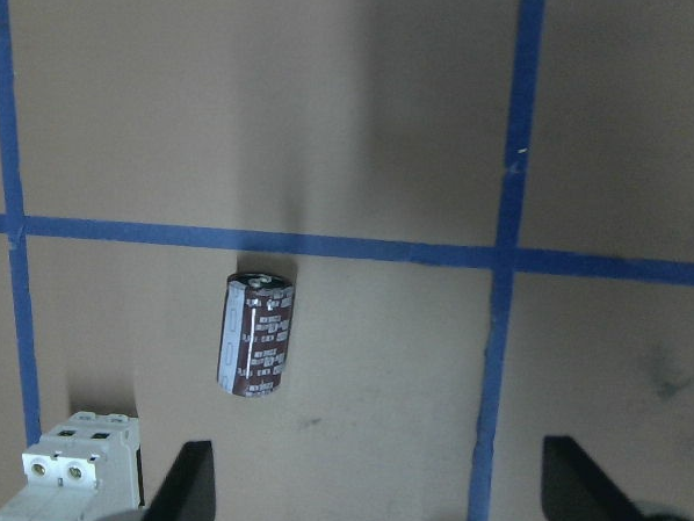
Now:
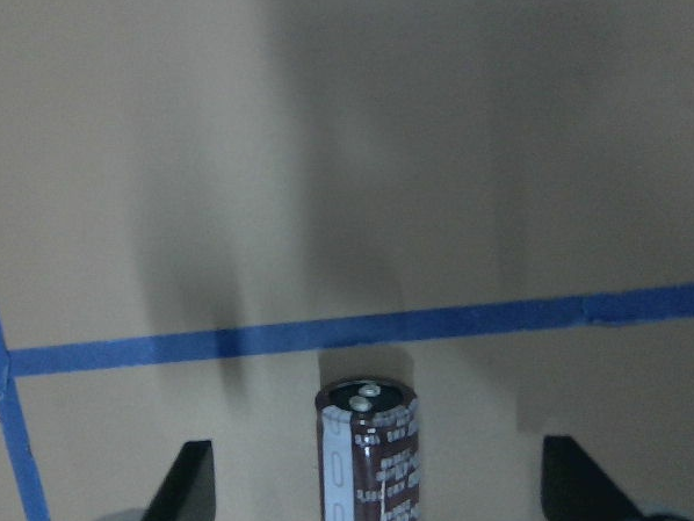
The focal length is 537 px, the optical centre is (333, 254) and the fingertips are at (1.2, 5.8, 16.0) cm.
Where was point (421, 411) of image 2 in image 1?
[298, 301]
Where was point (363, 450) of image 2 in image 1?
[251, 310]
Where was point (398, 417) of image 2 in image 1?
[275, 292]
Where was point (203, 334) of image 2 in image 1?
[162, 227]
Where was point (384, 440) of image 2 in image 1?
[264, 304]
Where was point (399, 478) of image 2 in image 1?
[271, 332]
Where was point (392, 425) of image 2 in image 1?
[271, 296]
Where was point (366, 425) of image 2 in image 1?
[255, 294]
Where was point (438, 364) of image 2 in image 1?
[314, 273]
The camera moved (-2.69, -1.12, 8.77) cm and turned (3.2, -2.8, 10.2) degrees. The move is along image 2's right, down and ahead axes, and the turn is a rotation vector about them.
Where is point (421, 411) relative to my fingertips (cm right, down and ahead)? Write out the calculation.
Match in image 1: (298, 301)
Lens distortion: small
Corrected for the turn = (298, 301) rotated by (-3.2, 2.8, -10.2) degrees = (336, 334)
Shift in x = 336 - 421 = -85 px
Pixels from centre = 336 - 333 = 3 px
Depth = (focal length * move right - pixels from centre * move ahead) / shift = (537 * (-2.69) - 3 * 8.77) / (-85) = (-1444.53 - 26.31) / (-85) = -1470.84 / (-85) = 17.3 cm
Right of the camera = (x - centre x) * depth / focal length = (421 - 333) * 17.3 / 537 = 2.8 cm
Down from the camera = (y - centre y) * depth / focal length = (411 - 254) * 17.3 / 537 = 5.1 cm
From the fingertips = (right, down, depth) - fingertips = (2.8, 5.1, 17.3) - (1.2, 5.8, 16.0) = (1.6, -0.7, 1.3) cm
Between the fingers? maybe
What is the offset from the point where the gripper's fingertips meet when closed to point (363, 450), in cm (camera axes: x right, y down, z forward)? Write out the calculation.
Match in image 1: (251, 310)
Lens distortion: small
Corrected for the turn = (251, 310) rotated by (-3.2, 2.8, -10.2) degrees = (291, 351)
Shift in y = 351 - 450 = -99 px
Pixels from centre = 351 - 254 = 97 px
Depth = (focal length * move down - pixels from centre * move ahead) / shift = (537 * (-1.12) - 97 * 8.77) / (-99) = (-601.44 - 850.69) / (-99) = -1452.13 / (-99) = 14.7 cm
Right of the camera = (x - centre x) * depth / focal length = (363 - 333) * 14.7 / 537 = 0.8 cm
Down from the camera = (y - centre y) * depth / focal length = (450 - 254) * 14.7 / 537 = 5.4 cm
From the fingertips = (right, down, depth) - fingertips = (0.8, 5.4, 14.7) - (1.2, 5.8, 16.0) = (-0.4, -0.4, -1.3) cm
Between the fingers? yes
